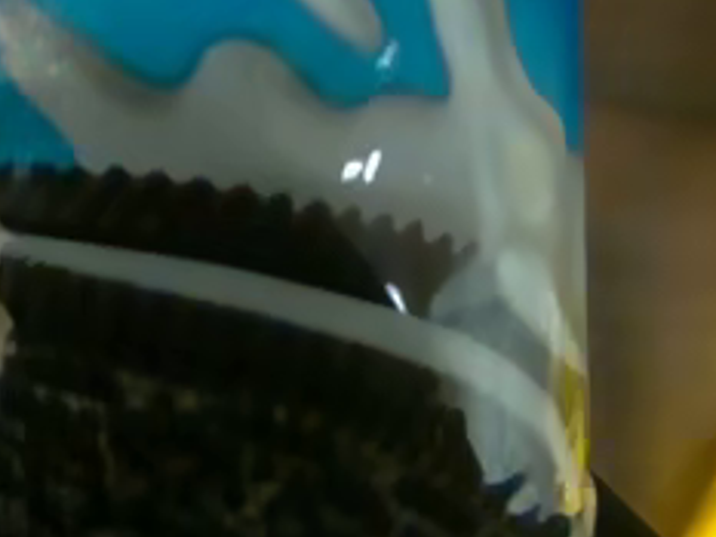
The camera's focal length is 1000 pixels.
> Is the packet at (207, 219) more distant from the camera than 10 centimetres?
No
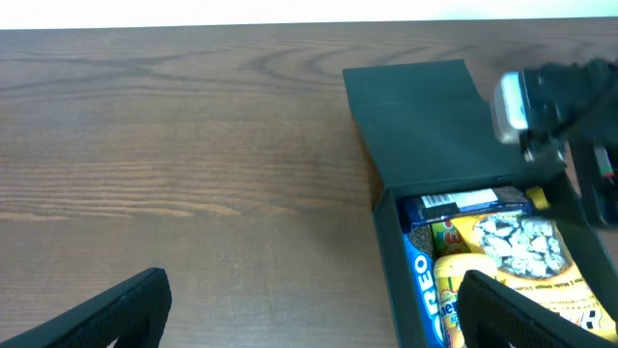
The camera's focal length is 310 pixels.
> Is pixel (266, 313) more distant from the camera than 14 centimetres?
Yes
